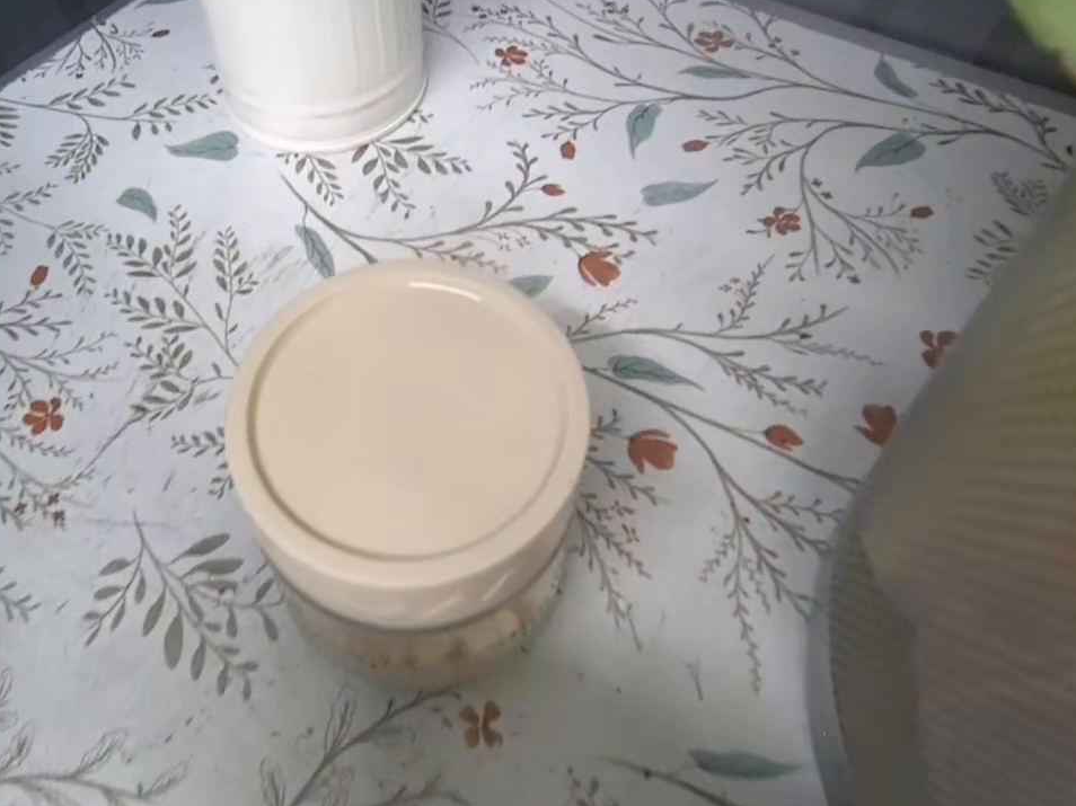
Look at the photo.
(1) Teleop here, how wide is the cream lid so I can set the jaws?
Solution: 7.5 centimeters
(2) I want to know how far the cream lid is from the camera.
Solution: 16.5 centimeters
